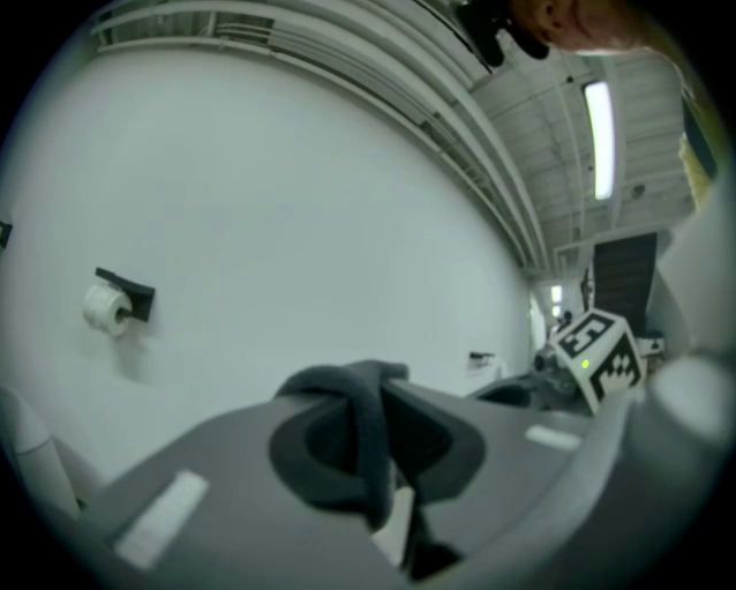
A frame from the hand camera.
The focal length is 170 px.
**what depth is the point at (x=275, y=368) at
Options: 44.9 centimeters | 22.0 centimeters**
44.9 centimeters

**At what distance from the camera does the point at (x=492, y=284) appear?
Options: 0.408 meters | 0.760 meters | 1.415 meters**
1.415 meters

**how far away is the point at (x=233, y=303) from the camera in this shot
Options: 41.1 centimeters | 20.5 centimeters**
41.1 centimeters

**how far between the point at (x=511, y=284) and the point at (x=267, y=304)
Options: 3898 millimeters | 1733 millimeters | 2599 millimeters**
2599 millimeters

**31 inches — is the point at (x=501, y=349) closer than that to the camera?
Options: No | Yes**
No

